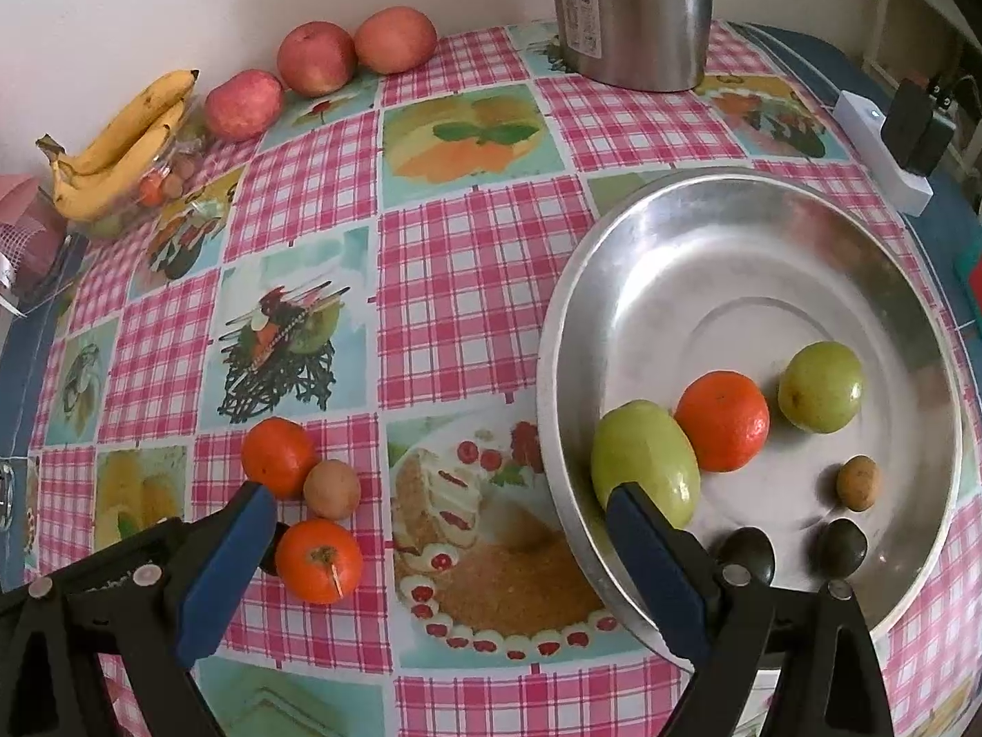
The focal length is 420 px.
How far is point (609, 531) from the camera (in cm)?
10.4
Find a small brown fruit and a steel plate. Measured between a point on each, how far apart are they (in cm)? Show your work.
Small brown fruit: at (330, 490), depth ≈ 16.9 cm
Steel plate: at (733, 269), depth ≈ 17.5 cm
Offset in the image plane ≈ 22.2 cm
Depth offset = 17.5 - 16.9 = 0.6 cm
Straight-line distance = √(offset in the image plane² + depth offset²) = √(22.2² + 0.6²) = 22.2 cm
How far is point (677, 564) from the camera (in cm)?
7.0
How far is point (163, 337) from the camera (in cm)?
26.6
